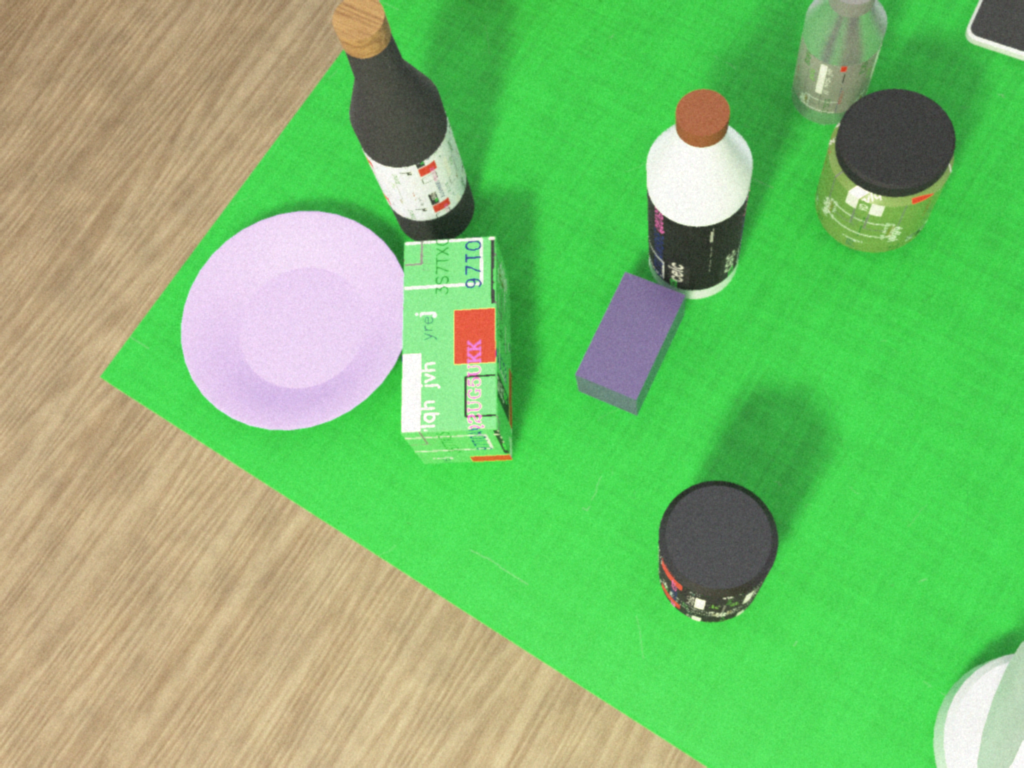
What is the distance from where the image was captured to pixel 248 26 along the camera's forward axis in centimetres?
178.5

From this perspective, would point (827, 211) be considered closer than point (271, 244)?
Yes

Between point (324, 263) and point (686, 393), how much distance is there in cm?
28.4

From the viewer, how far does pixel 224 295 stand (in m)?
0.836

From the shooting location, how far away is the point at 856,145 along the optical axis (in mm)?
721

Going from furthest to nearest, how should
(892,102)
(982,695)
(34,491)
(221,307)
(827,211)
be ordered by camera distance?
(34,491) → (221,307) → (827,211) → (892,102) → (982,695)

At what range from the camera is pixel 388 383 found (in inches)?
31.92

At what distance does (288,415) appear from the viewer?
31.25 inches

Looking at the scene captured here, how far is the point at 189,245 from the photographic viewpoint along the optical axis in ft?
5.483

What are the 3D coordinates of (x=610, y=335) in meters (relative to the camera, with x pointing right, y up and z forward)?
(0.067, 0.033, 0.763)

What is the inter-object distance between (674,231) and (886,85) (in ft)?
0.821

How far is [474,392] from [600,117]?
0.878 ft

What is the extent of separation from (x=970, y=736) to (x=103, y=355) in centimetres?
132.0

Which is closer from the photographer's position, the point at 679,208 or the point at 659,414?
the point at 679,208

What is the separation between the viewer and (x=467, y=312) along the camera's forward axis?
2.413 ft

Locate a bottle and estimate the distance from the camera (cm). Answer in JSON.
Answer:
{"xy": [697, 197], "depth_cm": 66.9}

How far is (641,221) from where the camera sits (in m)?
0.827

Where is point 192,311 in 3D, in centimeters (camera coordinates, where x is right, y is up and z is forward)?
(-23.3, 5.3, 82.5)
